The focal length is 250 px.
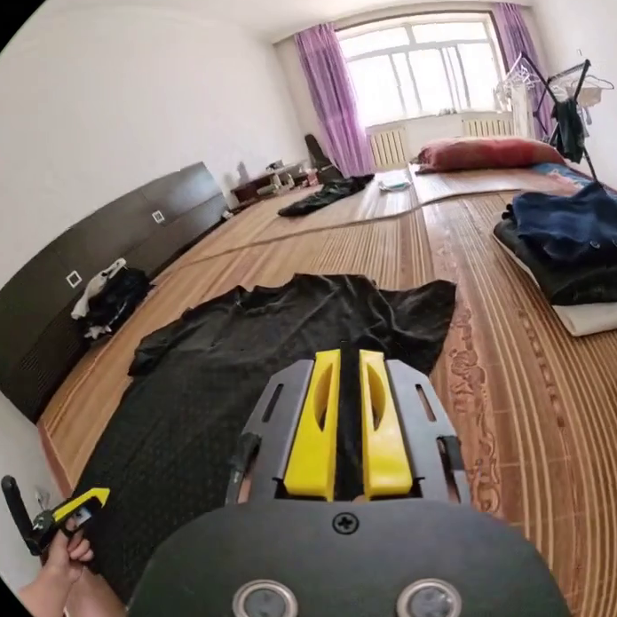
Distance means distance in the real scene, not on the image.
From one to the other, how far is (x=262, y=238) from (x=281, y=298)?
0.576 meters

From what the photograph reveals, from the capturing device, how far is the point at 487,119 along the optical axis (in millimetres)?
2568

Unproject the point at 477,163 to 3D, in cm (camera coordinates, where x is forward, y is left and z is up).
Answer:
(91.0, -77.2, 72.0)

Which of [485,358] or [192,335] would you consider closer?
[485,358]

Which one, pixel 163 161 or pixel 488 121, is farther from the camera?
pixel 488 121

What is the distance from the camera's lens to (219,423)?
38.9cm

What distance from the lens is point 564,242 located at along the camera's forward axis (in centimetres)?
23.7

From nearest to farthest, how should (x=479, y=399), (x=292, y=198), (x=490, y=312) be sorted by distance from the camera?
(x=479, y=399), (x=490, y=312), (x=292, y=198)

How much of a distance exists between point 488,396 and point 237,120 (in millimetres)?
3453

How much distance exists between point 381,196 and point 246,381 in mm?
976

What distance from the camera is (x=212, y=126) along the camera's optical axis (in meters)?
2.204

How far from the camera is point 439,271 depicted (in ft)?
1.465

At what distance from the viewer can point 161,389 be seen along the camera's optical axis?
526 mm

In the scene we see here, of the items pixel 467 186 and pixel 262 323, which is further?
pixel 467 186

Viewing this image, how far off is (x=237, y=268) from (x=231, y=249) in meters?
0.296

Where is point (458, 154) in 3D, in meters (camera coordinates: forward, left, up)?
(0.939, -0.686, 0.763)

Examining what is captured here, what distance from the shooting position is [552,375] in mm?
198

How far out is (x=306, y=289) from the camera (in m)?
0.607

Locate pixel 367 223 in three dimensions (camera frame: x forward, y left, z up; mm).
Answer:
(824, -198, 297)

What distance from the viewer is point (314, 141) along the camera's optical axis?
384.9cm

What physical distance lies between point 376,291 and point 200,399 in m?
0.409

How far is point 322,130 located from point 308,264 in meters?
4.112

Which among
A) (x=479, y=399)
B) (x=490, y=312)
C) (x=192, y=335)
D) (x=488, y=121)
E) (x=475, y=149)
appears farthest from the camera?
(x=488, y=121)
